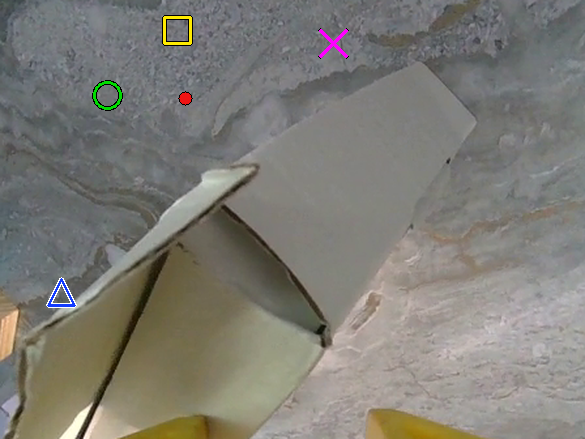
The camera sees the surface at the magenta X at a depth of 18.6 cm.
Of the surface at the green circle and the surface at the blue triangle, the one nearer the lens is the surface at the green circle.
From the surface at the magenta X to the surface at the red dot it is 7.3 cm.
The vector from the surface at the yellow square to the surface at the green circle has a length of 5.5 cm.
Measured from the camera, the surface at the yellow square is 21.4 cm away.
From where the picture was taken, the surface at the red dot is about 22.5 cm away.
